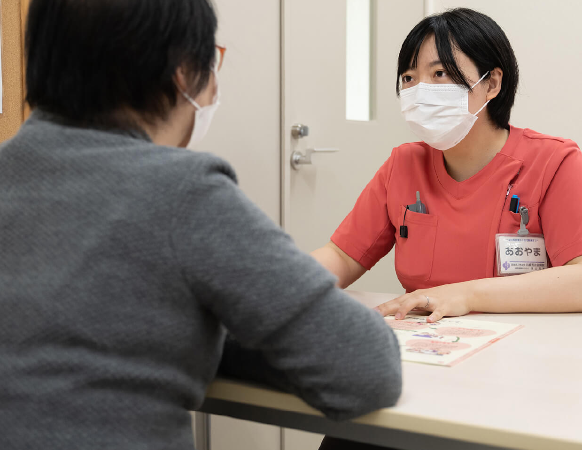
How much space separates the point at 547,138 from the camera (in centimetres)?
146

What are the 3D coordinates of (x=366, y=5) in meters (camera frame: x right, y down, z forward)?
(0.32, -0.94, 2.65)

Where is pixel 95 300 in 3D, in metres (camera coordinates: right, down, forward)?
(-0.19, 0.07, 0.61)

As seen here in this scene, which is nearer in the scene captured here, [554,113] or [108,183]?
[108,183]

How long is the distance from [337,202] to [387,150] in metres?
0.47

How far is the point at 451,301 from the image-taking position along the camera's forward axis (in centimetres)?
121

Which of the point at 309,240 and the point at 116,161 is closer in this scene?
the point at 116,161

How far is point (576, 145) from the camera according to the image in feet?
4.60

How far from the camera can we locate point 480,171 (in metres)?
1.48

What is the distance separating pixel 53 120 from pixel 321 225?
1771 millimetres

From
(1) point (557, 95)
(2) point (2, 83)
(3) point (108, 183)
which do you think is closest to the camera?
(3) point (108, 183)

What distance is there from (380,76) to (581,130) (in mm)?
915

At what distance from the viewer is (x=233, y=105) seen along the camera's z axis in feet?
6.45

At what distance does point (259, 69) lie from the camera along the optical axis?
208cm

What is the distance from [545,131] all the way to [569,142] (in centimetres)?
151

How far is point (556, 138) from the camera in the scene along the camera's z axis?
4.81ft

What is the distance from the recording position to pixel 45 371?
0.60m

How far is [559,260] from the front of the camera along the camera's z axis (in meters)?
1.33

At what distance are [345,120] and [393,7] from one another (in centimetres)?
67

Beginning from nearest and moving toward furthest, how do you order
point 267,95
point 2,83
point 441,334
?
point 441,334, point 2,83, point 267,95

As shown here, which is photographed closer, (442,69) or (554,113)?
(442,69)

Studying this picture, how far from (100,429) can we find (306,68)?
6.10 feet

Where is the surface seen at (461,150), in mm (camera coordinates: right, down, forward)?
(430, -187, 1567)
